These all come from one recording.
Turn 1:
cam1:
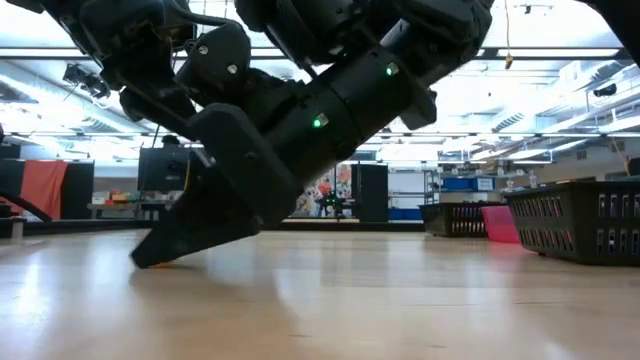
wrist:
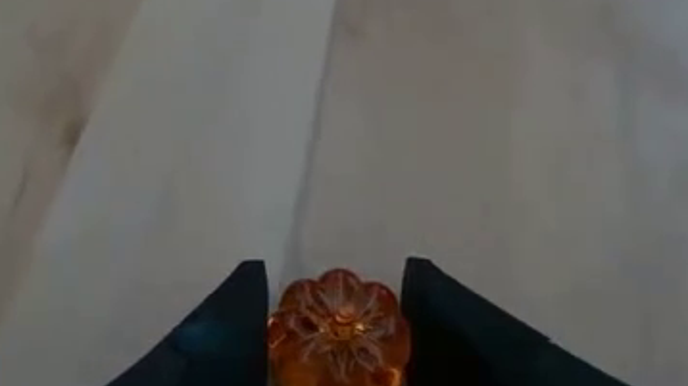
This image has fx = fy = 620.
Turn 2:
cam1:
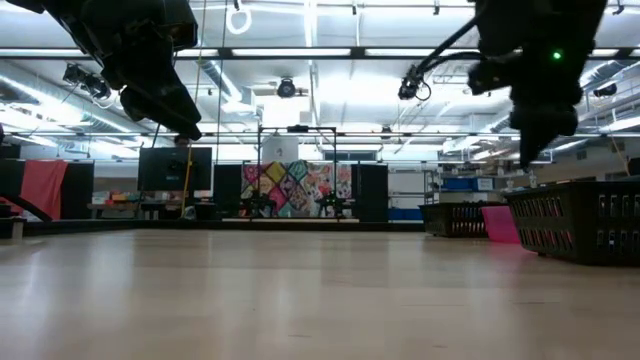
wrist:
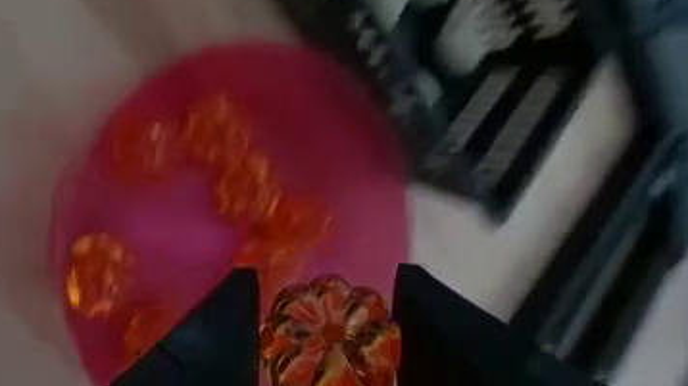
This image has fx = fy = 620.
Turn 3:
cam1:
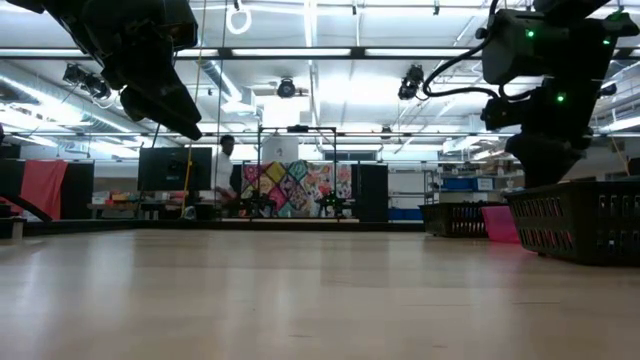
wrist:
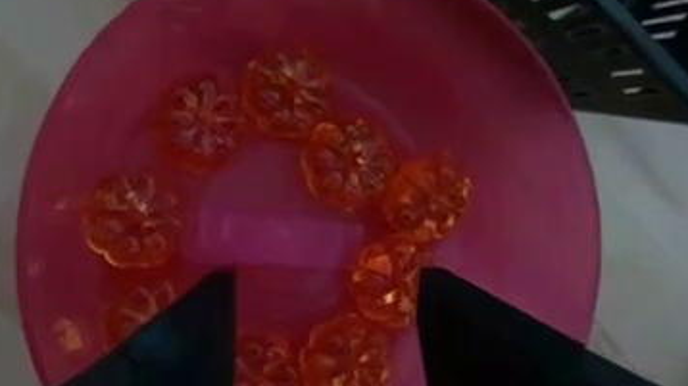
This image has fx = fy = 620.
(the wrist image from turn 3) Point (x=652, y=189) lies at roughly 0.21 meters from the camera.
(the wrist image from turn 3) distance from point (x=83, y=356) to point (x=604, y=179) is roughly 0.16 meters
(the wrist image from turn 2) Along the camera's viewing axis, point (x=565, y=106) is 0.27 meters out.
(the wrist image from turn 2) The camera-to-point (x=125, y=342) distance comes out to 0.19 meters.
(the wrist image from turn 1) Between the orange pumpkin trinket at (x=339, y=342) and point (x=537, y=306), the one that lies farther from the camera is point (x=537, y=306).
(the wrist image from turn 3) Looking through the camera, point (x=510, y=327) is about 0.08 meters away.
